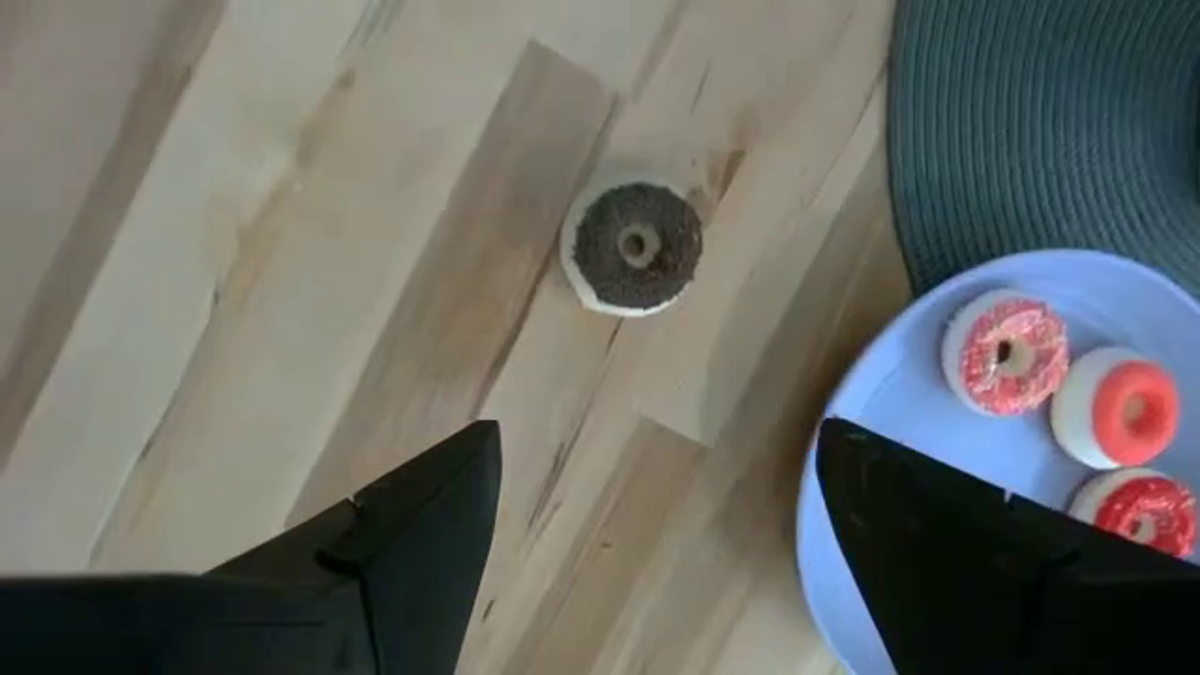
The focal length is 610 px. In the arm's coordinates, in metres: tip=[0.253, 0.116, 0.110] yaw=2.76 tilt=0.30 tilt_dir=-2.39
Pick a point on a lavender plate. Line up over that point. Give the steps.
Lavender plate: pixel (1122, 306)
Spot straight below the gripper: (589, 360)
Error right in the image ≈ 0.218 m
Error up in the image ≈ 0.022 m
Image right, in the arm's axes = (cos(yaw), sin(yaw)) = (cos(2.76), sin(2.76)) = (-0.928, 0.372)
Image up, in the arm's axes = (-sin(yaw), cos(yaw)) = (-0.372, -0.928)
Move = error right × image right + error up × image up = 0.218 × (-0.928, 0.372) + 0.022 × (-0.372, -0.928) = (-0.210, 0.061) m
Target = tip + move = (0.253, 0.116) + (-0.210, 0.061) = (0.043, 0.177) m
Distance to move = √((-0.210)² + 0.061²) = 0.219 m
Lined up before the move (within 0.02 m)? 0.219 ≥ 0.02, so no
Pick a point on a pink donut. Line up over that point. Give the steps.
Pink donut: pixel (1005, 357)
Spot straight below the gripper: (589, 360)
Error right in the image ≈ 0.164 m
Error up in the image ≈ 0.001 m
Image right, in the arm's axes = (cos(yaw), sin(yaw)) = (cos(2.76), sin(2.76)) = (-0.928, 0.372)
Image up, in the arm's axes = (-sin(yaw), cos(yaw)) = (-0.372, -0.928)
Move = error right × image right + error up × image up = 0.164 × (-0.928, 0.372) + 0.001 × (-0.372, -0.928) = (-0.153, 0.060) m
Target = tip + move = (0.253, 0.116) + (-0.153, 0.060) = (0.100, 0.176) m
Distance to move = √((-0.153)² + 0.060²) = 0.164 m
Lined up before the move (within 0.02 m)? 0.164 ≥ 0.02, so no
